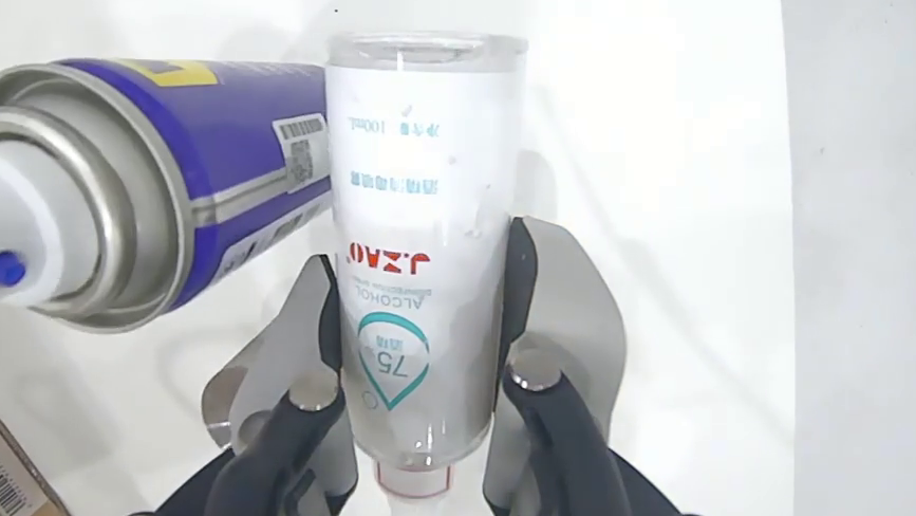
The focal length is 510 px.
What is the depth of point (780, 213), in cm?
14.5
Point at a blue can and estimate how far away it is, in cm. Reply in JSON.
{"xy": [128, 187], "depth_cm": 7.3}
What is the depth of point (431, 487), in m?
0.119
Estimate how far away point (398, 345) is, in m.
0.099
